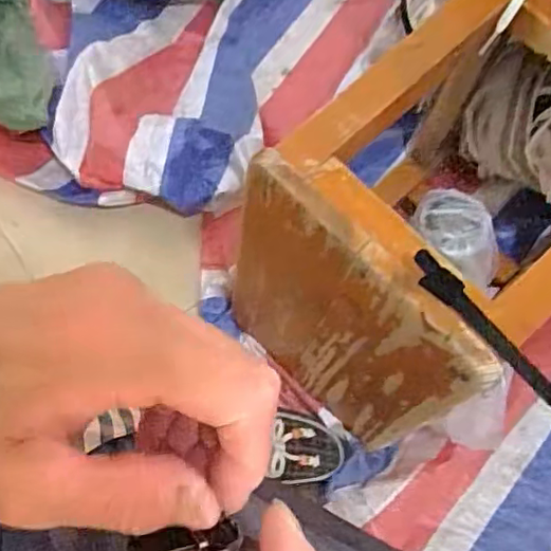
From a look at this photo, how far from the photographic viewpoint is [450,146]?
821 mm

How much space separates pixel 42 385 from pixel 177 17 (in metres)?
0.84

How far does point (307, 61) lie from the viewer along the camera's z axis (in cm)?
93.2

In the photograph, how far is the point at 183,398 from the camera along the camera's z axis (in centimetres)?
16.1

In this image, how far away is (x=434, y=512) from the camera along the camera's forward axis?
681 millimetres

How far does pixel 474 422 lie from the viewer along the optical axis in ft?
1.87

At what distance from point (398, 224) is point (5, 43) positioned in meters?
0.59

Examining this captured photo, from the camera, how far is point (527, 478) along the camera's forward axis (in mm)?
719

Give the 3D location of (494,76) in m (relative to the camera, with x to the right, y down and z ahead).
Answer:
(0.235, -0.205, 0.762)

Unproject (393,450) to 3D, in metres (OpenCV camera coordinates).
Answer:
(0.128, 0.194, 0.684)

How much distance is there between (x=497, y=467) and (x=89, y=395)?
0.66 metres

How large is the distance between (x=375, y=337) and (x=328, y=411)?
0.23 metres

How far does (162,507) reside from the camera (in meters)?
0.16

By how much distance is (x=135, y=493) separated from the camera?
6.37 inches

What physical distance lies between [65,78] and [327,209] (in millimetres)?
455

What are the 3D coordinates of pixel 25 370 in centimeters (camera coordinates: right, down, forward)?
(-6.2, 2.4, 15.4)

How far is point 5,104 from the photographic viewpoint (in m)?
0.75

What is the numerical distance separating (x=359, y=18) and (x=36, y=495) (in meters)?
0.92
